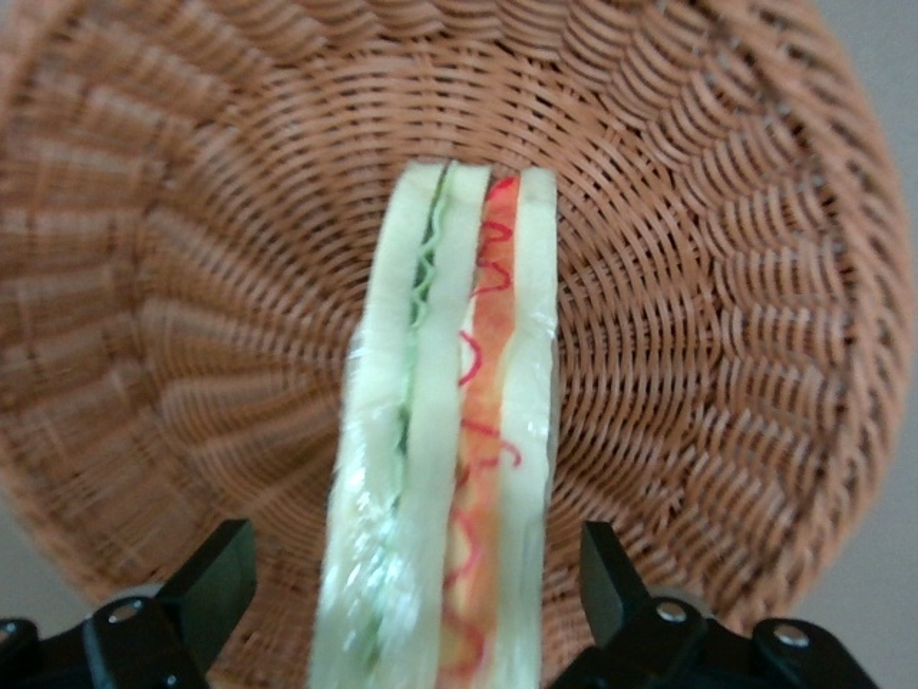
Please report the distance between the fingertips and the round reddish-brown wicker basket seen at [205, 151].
about 14.6 centimetres
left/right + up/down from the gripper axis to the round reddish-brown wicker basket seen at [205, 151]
7.6 centimetres to the left, 11.5 centimetres up
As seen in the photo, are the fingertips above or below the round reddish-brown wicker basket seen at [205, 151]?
below
